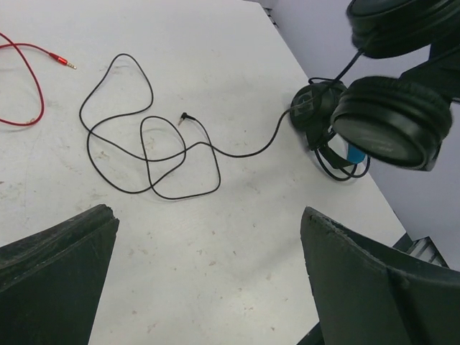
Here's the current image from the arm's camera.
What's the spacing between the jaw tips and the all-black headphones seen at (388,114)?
That's about 0.122 metres.

